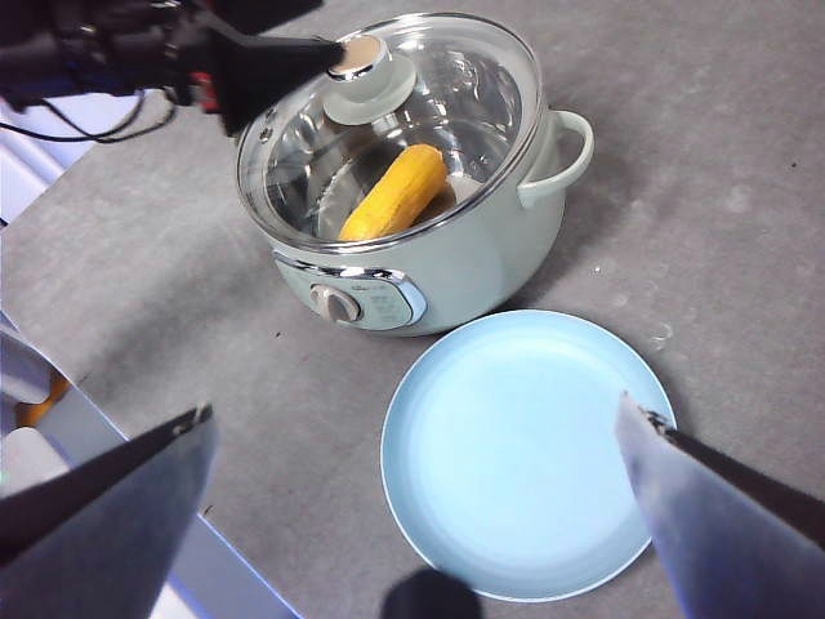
[request] Could you tell me how far to the left or right the corn at (393, 192) is from the fingers?
[reply] left 22mm
[request] Could you tell me the side and height adjustment to line the gripper up with the plate at (522, 445)?
[reply] right 71mm, down 168mm
[request] Tool tip moves 800mm along its heading. Still short of the corn at (393, 192) afterwards? Reply YES or NO.
[reply] NO
[request] If the end effector travels 400mm straight along where it's pointed, does it stop short of the plate at (522, 445)? Reply YES or NO.
[reply] NO
